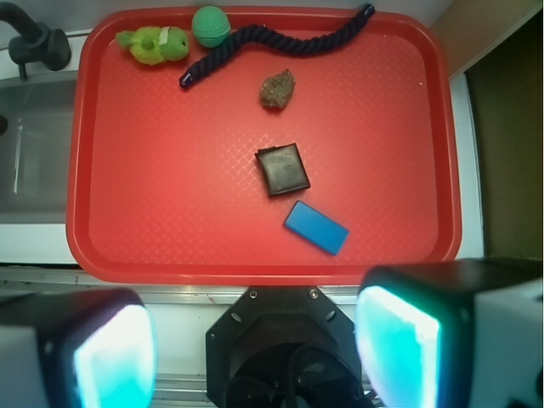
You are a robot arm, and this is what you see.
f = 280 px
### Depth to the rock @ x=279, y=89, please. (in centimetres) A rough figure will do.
28 centimetres

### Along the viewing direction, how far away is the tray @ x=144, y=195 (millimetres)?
290 millimetres

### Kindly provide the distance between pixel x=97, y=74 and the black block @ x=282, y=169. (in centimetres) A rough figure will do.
23 centimetres

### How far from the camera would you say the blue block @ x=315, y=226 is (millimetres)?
282 millimetres

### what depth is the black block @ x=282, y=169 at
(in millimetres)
278 millimetres

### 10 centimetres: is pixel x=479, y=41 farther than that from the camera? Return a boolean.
true

